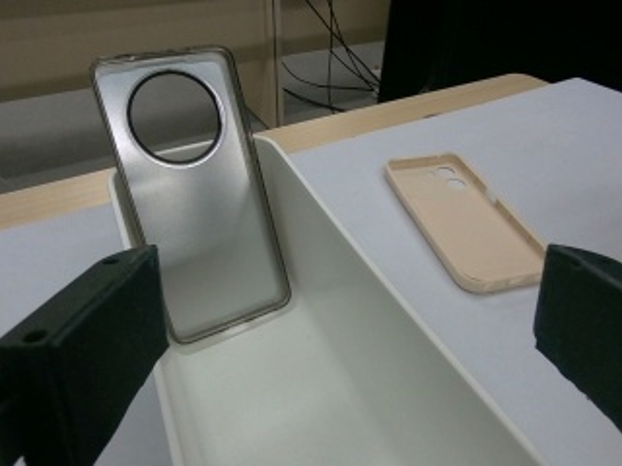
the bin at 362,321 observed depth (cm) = 19.9
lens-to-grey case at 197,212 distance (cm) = 25.1
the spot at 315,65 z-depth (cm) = 228.5
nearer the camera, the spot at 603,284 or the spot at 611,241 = spot at 603,284
